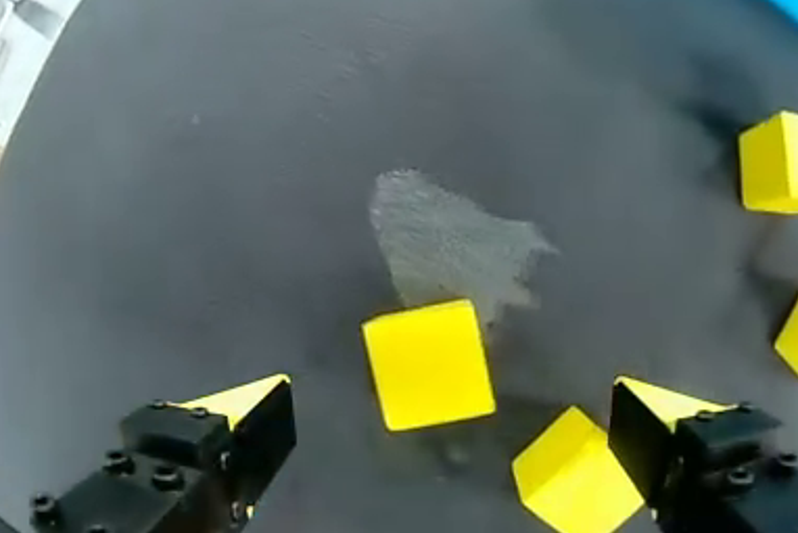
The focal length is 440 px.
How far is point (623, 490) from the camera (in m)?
0.104
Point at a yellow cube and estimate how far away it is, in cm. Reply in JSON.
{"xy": [427, 356], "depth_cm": 11.3}
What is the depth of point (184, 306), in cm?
14.2
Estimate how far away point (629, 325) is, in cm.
13.9
